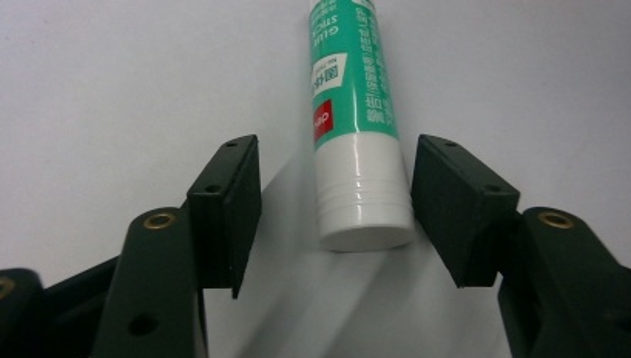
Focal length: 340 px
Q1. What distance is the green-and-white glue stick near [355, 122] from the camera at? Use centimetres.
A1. around 9.0cm

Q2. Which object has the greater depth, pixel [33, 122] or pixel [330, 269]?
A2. pixel [33, 122]

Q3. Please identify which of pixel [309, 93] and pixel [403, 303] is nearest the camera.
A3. pixel [403, 303]

